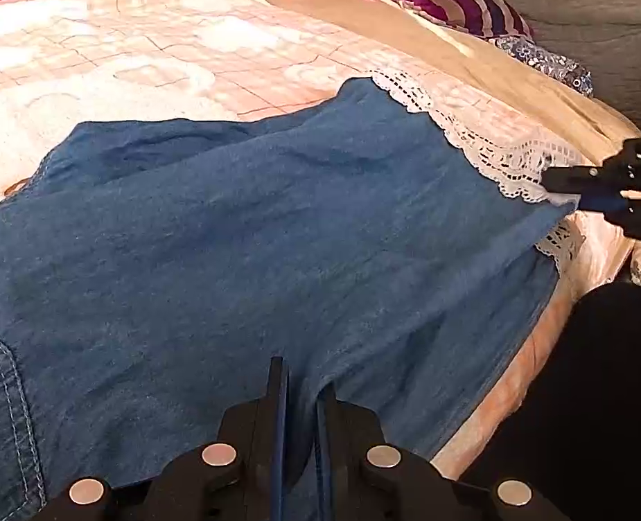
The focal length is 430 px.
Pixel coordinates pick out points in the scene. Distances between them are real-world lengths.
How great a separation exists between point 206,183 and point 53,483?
137mm

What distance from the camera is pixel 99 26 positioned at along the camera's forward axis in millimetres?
400

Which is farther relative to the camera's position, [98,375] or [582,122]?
[582,122]

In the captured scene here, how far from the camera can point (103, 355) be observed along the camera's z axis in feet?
0.391

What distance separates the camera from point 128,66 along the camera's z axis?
0.336 meters

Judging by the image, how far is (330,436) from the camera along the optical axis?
0.287 ft

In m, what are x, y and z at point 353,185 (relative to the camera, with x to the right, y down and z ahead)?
(0.017, -0.039, 0.218)

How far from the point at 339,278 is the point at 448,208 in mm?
93

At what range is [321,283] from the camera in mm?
167

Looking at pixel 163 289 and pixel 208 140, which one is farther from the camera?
pixel 208 140

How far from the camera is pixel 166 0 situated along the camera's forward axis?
1.717ft

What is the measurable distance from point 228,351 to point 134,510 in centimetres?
7.5

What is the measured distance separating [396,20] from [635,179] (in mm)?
787

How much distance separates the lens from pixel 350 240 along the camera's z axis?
0.191m

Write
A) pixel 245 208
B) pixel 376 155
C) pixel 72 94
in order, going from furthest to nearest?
pixel 72 94, pixel 376 155, pixel 245 208

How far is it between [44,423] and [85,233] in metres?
0.076

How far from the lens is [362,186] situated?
220mm

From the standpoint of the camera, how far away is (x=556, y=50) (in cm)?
105.2

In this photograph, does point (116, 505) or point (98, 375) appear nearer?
point (116, 505)

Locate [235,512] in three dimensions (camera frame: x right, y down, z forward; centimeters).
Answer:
(-1.4, 4.4, 6.4)

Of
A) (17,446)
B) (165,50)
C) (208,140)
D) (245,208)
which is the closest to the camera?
(17,446)

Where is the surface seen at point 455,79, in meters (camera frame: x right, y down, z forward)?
(0.189, -0.250, 0.531)

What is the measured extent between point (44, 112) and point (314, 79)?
0.256 m
